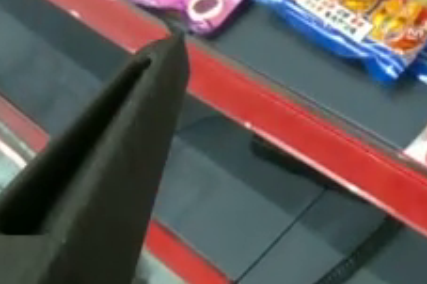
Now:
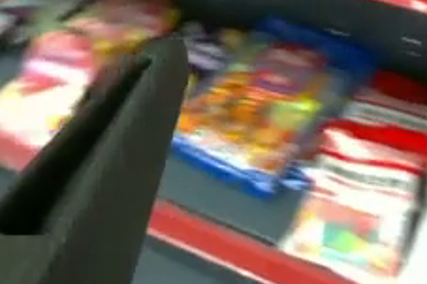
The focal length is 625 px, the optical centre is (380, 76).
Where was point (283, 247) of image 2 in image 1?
[411, 154]
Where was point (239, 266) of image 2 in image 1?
[346, 178]
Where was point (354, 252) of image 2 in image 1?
out of view
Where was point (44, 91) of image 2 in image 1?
out of view
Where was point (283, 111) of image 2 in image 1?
out of view
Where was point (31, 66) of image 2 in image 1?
out of view
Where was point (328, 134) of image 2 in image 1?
out of view
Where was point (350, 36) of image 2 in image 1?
out of view
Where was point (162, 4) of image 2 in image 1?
out of view
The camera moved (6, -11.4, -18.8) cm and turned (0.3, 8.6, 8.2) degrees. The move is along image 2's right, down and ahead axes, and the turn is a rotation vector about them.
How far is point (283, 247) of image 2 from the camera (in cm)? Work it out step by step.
Same point in image 1: (411, 154)
Lens distortion: small
Corrected for the turn = (411, 154) rotated by (-0.3, -8.6, -8.2) degrees = (328, 159)
Disparity in y = 159 − 247 = -88 px
Pixels from centre = 159 − 76 = 83 px
Depth = (focal length × move down − pixels from centre × move ahead) ÷ disparity = (625 × (-11.4) − 83 × (-18.8)) ÷ (-88) = (-7125 − (-1560.4)) ÷ (-88) = -5564.6 ÷ (-88) = 63.2 cm
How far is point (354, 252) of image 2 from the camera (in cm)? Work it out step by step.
Same point in image 1: out of view, so can't triangulate
Estimated depth ≈ 60.7 cm
